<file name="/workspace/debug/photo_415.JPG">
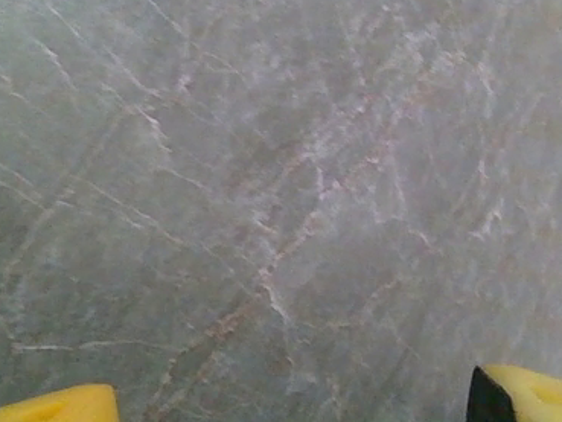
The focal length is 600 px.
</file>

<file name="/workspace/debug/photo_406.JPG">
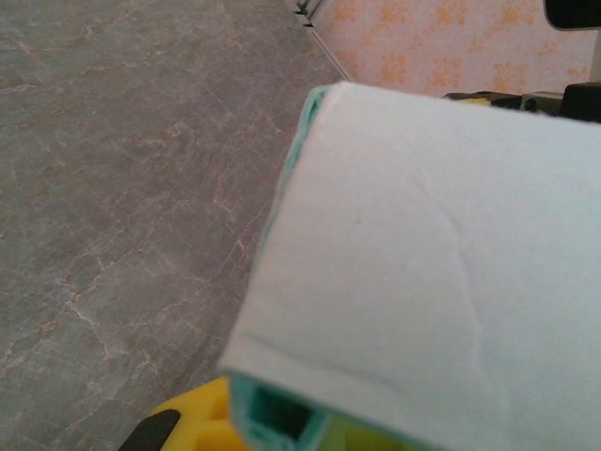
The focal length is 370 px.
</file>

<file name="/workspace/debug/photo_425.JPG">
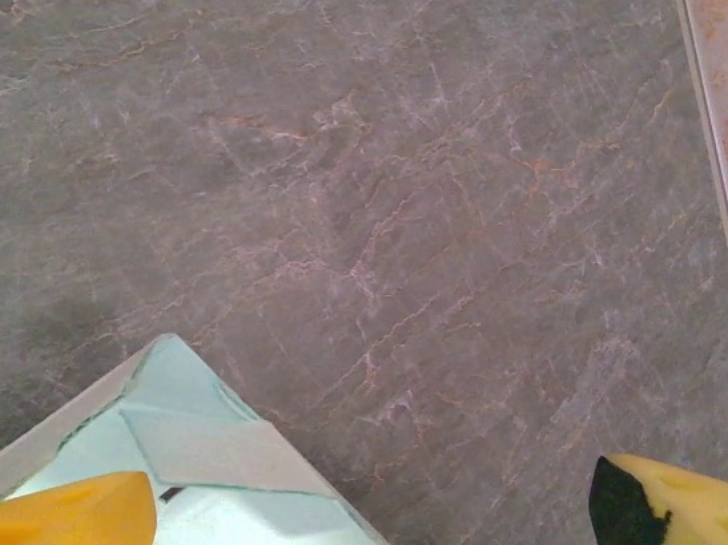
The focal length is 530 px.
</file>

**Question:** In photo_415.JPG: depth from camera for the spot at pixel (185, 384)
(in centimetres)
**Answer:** 15.7

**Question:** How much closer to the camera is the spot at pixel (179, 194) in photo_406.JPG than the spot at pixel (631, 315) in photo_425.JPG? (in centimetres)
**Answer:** 5.3

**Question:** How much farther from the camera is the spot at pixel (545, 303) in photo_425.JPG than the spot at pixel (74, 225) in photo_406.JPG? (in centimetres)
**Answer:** 7.4

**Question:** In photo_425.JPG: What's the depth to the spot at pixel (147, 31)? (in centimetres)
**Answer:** 23.3

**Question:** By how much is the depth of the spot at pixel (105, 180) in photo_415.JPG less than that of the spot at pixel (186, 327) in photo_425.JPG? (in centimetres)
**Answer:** 10.0

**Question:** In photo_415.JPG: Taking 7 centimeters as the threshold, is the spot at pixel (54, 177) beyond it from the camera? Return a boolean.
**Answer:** true

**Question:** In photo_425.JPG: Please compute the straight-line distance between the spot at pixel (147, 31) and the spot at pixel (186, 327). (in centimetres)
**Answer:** 13.3

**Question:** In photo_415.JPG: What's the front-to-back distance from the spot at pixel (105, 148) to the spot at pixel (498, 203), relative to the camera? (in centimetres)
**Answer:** 16.0

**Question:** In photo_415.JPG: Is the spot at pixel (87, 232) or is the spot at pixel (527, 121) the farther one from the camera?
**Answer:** spot at pixel (527, 121)

